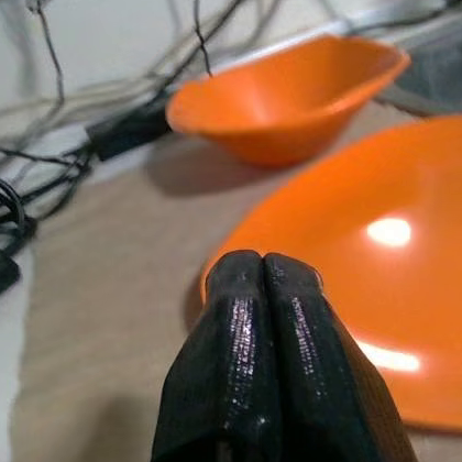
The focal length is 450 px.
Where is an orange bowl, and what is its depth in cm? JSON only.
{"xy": [275, 109], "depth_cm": 43.3}
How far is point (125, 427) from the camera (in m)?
0.201
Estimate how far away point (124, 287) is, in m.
0.291
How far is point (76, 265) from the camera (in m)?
0.332
